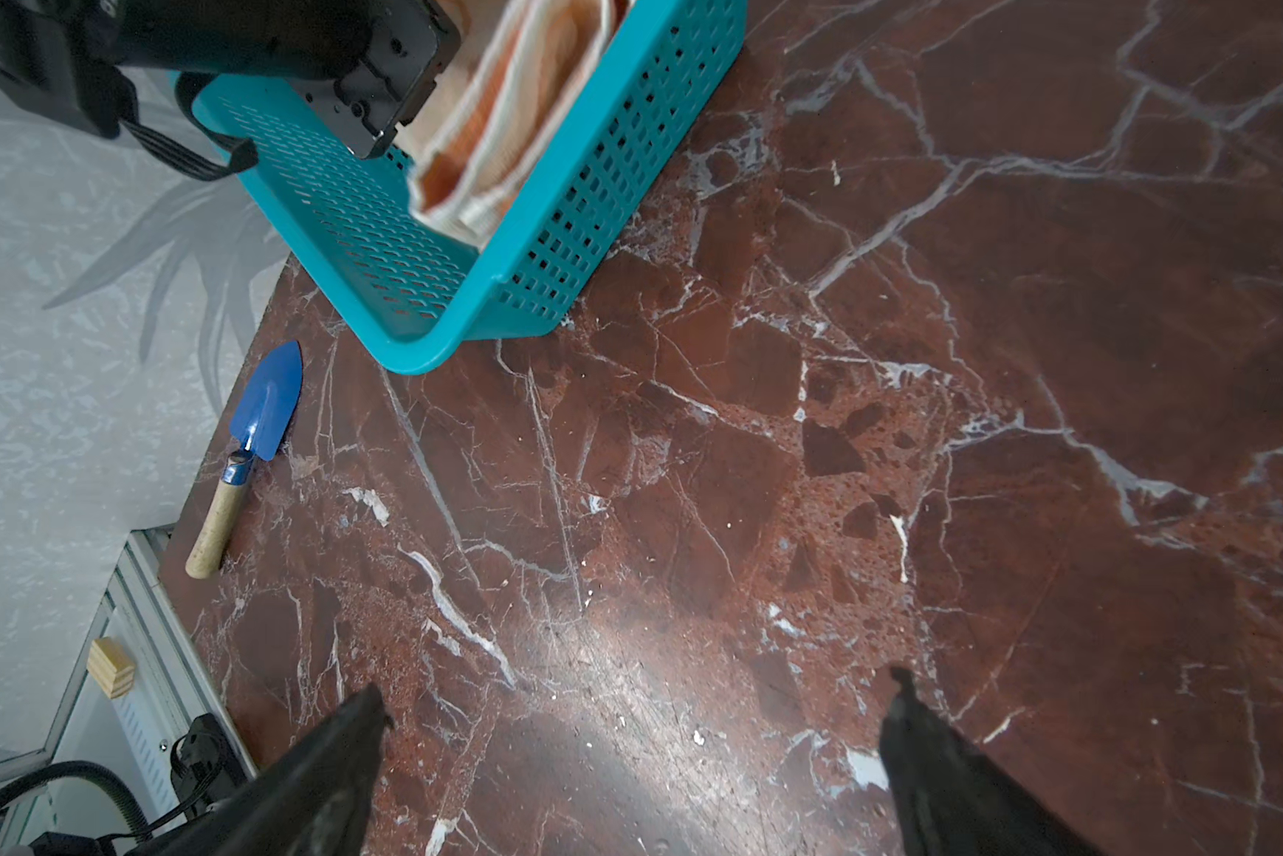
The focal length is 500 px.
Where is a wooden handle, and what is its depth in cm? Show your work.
Location: (202, 563)
Edges: (197, 578), (233, 485)
Apparent size = √((233 − 197)² + (578 − 485)²) = 100 px
Real size ≈ 8.6 cm
Depth = focal length × real size ÷ apparent size = 500 × 8.6 ÷ 100 = 43.0 cm
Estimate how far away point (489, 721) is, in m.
0.308
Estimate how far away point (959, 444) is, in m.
0.214
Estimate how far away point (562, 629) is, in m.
0.291
